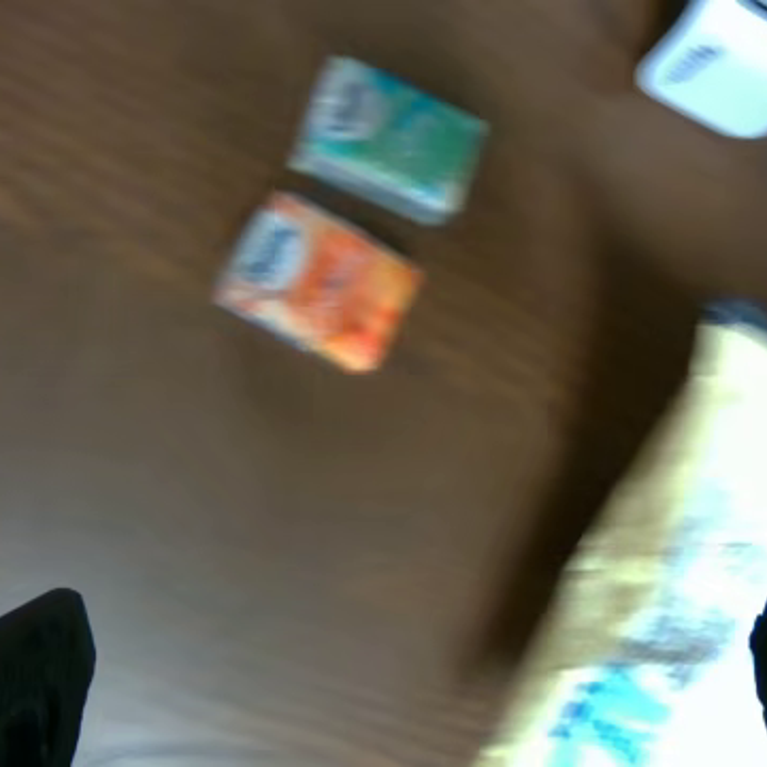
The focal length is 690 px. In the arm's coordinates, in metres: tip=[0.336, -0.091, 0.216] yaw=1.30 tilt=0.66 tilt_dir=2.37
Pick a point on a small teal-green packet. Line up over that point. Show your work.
Small teal-green packet: pixel (390, 145)
Spot straight below the gripper: (232, 514)
Offset right in the picture ≈ 0.060 m
Offset up in the picture ≈ 0.166 m
Picture right, in the arm's axes = (cos(yaw), sin(yaw)) = (cos(1.30), sin(1.30)) = (0.267, 0.964)
Picture up, in the arm's axes = (-sin(yaw), cos(yaw)) = (-0.964, 0.267)
Move = offset right × picture right + offset up × picture up = 0.060 × (0.267, 0.964) + 0.166 × (-0.964, 0.267) = (-0.144, 0.102) m
New position = tip + move = (0.336, -0.091) + (-0.144, 0.102) = (0.192, 0.011) m
Distance to move = √((-0.144)² + 0.102²) = 0.176 m
Lined up to begin with (within 0.02 m)? 0.176 ≥ 0.02, so no
